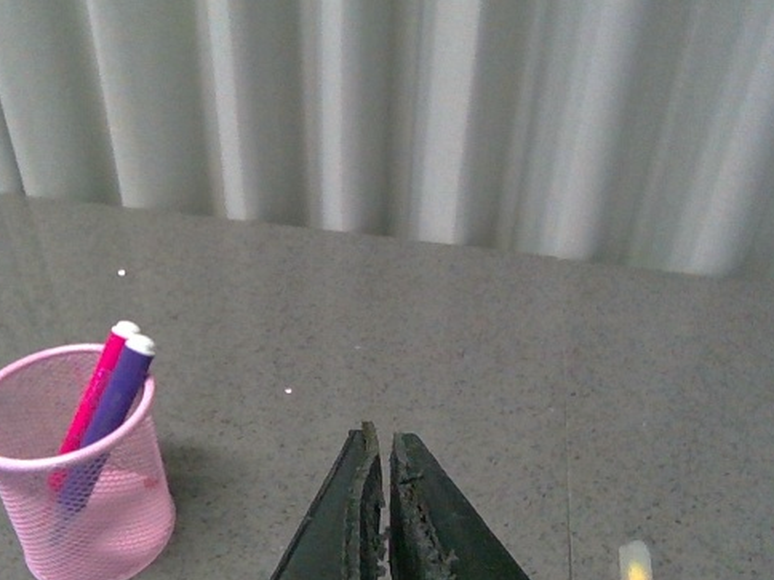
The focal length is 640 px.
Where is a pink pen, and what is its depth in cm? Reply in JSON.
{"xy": [123, 328], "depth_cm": 31.5}
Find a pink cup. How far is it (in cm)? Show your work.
Pixel: (13, 422)
Opposite edges: (28, 357), (142, 569)
Span in pixels = √((142 − 28)² + (569 − 357)²) = 241 px
True span ≈ 12.5 cm
Depth = focal length × true span / span in pixels = 640 × 12.5 / 241 = 33.2 cm
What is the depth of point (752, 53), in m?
0.522
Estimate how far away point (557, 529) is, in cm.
35.3
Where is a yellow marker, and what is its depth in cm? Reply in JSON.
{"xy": [635, 563], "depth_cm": 32.4}
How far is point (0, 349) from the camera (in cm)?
50.6
